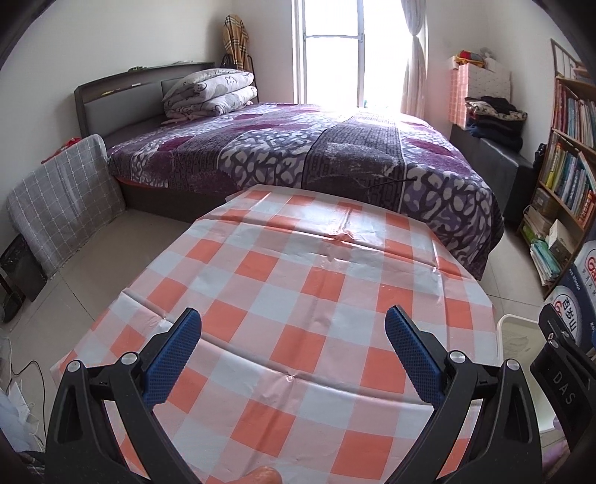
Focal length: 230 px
Prompt: Is pixel 487,229 at a shallower depth than pixel 331,103?
Response: yes

Prompt: Where along the depth axis is pixel 173,124, counting from the camera?
Response: about 137.9 cm

Prompt: Order pixel 400,194 and pixel 379,79 by distance to the camera: which is closest?
Response: pixel 400,194

Prompt: How far away does pixel 268,326 sit from the point where this was shot?
Response: about 28.9 cm

Prompt: I'm wondering how far pixel 331,103 is from pixel 487,229.
Response: about 244.0 cm

Prompt: Range to pixel 317,273?
Response: about 35.9 cm

Prompt: Pixel 400,194 to pixel 268,326, how far?
Response: about 43.8 cm

